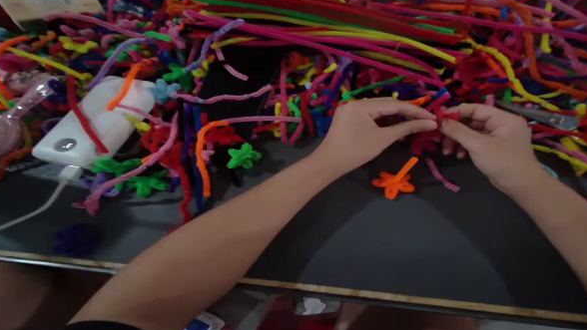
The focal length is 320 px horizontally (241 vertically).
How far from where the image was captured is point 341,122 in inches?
11.70

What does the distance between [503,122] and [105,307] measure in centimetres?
37.4

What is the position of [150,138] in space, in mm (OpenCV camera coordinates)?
(-146, -36, 356)

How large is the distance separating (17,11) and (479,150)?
0.58 meters

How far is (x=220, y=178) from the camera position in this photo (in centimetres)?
35.5

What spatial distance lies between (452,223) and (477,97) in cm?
21.1

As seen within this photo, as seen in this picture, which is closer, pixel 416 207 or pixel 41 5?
pixel 416 207

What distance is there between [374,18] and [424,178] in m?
0.25

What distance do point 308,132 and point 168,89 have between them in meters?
0.18

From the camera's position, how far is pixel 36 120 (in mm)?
421

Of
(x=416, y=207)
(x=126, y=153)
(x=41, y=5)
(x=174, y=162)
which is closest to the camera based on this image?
(x=416, y=207)

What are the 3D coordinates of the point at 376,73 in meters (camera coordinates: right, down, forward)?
(0.103, -0.148, 0.382)

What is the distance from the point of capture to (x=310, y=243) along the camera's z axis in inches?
11.69

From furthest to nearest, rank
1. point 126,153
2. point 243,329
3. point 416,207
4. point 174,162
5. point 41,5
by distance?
point 243,329
point 41,5
point 126,153
point 174,162
point 416,207

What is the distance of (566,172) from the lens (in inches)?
12.12

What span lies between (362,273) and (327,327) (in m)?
0.27

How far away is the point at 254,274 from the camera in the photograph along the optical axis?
0.29 metres

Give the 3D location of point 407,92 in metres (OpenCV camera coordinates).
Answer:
(0.136, -0.114, 0.363)

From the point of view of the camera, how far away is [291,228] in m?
0.31

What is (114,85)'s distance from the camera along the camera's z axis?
40.4cm

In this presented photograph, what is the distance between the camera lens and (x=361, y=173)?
333mm
